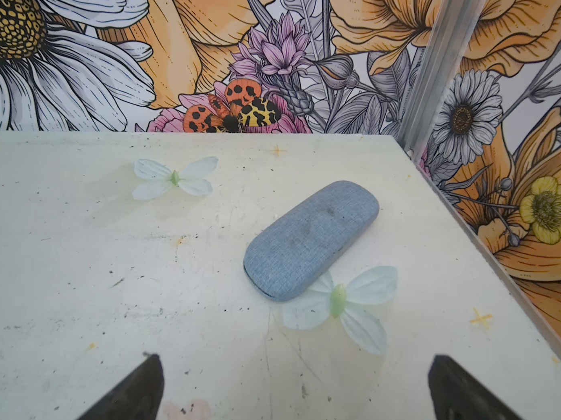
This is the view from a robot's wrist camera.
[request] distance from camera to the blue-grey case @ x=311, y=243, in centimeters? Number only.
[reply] 22.9
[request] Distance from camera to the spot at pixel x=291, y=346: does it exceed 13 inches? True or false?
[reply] False.
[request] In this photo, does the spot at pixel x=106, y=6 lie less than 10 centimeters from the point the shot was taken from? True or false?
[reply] False.
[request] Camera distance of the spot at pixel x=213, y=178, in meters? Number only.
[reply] 0.350
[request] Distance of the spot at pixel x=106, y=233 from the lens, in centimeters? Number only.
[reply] 27.8
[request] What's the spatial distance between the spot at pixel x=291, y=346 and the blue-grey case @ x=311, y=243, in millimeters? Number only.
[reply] 77
